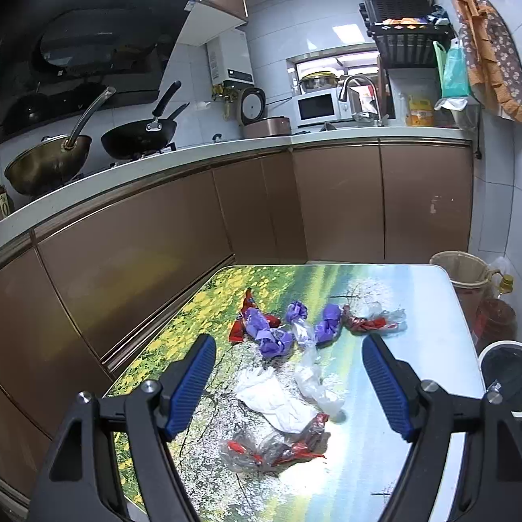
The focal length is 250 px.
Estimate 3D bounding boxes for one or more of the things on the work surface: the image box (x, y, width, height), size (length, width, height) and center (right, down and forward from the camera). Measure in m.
clear plastic bag: [219, 413, 109, 60], [0.129, 0.052, 0.034], [0.005, 0.202, 0.209] m
white plastic bag: [234, 367, 83, 66], [0.128, 0.055, 0.035], [0.010, 0.170, 0.275] m
purple plastic bag: [255, 328, 39, 30], [0.052, 0.031, 0.054], [0.018, 0.121, 0.350] m
clear plastic bag: [342, 302, 65, 32], [0.104, 0.038, 0.040], [0.177, 0.090, 0.349] m
purple plastic bag: [314, 304, 27, 39], [0.059, 0.029, 0.039], [0.104, 0.103, 0.363] m

